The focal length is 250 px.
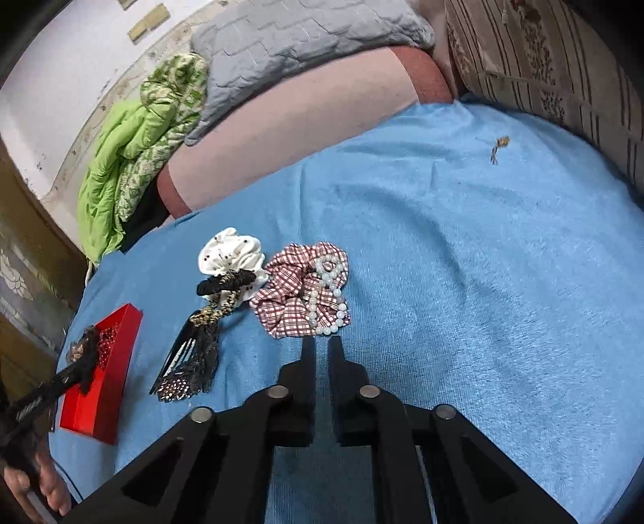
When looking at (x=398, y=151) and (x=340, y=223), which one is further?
(x=398, y=151)

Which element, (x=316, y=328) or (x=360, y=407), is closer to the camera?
(x=360, y=407)

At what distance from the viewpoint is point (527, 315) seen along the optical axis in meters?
0.119

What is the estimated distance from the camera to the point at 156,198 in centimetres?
60.1

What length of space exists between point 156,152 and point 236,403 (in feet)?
2.099

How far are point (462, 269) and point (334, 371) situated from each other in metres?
0.133

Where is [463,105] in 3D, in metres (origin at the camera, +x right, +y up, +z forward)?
(0.300, 0.355, 0.351)

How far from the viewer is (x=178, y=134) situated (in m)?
0.474

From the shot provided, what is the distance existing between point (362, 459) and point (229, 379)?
0.134 metres

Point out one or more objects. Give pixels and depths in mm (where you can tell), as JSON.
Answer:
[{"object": "white dotted scrunchie", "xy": [230, 252], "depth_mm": 247}, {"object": "pearl bracelet", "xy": [328, 299]}, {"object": "blue sheet", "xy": [462, 263], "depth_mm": 168}, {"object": "black comb clip", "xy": [190, 362], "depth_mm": 196}, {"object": "checked scrunchie", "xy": [294, 294], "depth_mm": 198}, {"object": "small metal trinket", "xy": [499, 144], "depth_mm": 236}]

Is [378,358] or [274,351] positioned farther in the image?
[274,351]

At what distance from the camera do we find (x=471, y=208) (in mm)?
196

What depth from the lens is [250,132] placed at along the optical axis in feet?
1.532

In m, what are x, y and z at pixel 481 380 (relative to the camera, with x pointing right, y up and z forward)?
(0.097, -0.061, 0.114)

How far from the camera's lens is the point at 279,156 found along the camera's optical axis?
501mm

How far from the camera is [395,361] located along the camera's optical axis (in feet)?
0.494

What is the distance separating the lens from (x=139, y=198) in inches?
22.60

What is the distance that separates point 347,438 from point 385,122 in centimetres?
54.2
